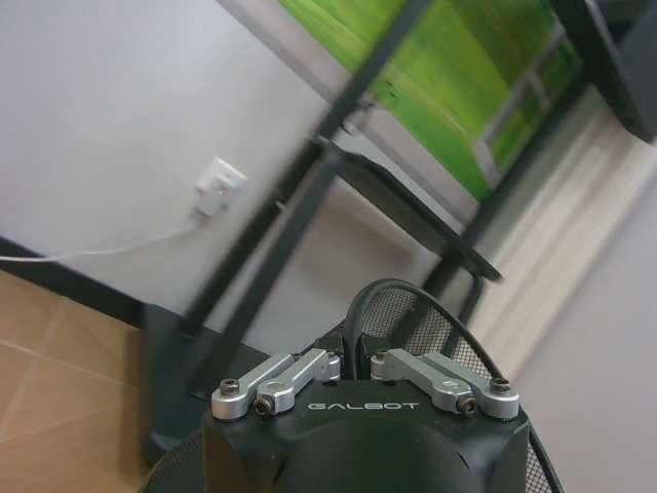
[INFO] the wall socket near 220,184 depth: 89.2 cm.
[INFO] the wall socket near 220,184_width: 8.8 cm.
